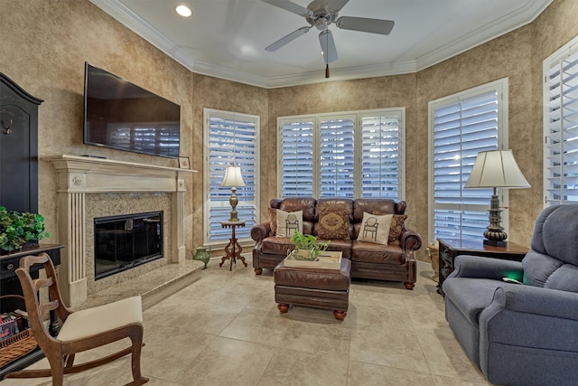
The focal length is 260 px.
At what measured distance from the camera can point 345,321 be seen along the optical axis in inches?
97.1

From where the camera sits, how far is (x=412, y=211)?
425cm

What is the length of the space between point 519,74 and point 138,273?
5.16 m

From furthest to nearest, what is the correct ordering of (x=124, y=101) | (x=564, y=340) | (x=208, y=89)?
(x=208, y=89)
(x=124, y=101)
(x=564, y=340)

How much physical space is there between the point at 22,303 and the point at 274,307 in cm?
213

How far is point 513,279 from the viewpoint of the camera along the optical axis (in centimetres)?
212

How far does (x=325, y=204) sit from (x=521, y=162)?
246 cm

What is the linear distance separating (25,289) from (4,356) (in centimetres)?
90

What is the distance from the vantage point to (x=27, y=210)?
2.15m

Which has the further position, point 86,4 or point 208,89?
point 208,89

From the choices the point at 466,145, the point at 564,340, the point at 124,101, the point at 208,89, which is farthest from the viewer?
the point at 208,89

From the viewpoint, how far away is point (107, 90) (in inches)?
106

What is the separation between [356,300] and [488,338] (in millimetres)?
1435

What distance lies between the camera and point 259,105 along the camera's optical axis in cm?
487

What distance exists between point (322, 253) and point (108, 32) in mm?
3437

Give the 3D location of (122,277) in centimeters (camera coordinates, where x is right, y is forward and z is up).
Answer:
(-192, 301, -97)

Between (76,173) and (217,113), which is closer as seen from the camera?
(76,173)

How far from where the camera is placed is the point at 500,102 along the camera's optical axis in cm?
320

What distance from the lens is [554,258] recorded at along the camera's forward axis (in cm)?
196

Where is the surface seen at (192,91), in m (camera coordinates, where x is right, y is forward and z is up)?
(-1.59, 4.31, 1.67)

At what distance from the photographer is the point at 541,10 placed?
2.78 meters

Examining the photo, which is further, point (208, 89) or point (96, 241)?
point (208, 89)

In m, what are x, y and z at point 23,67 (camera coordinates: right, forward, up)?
(-2.22, 2.18, 1.05)
